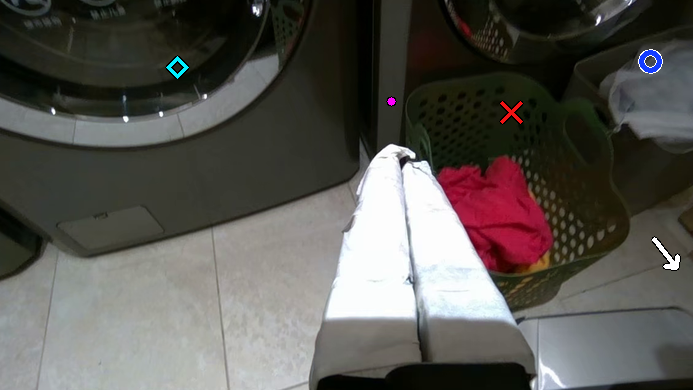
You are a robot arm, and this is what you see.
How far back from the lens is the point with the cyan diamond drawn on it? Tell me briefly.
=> About 61.4 cm.
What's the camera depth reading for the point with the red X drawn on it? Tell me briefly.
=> 78.3 cm.
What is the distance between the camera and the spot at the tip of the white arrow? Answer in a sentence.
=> The camera is 82.2 cm from the spot at the tip of the white arrow.
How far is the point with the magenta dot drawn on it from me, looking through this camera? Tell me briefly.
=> Roughly 78.6 cm from the viewpoint.
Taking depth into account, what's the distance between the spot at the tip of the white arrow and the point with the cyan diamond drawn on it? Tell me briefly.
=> Roughly 104.6 cm.
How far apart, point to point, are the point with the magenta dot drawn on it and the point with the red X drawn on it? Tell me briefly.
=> Just about 24.1 cm.
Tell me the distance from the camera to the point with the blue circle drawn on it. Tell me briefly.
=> It's about 75.4 cm away.
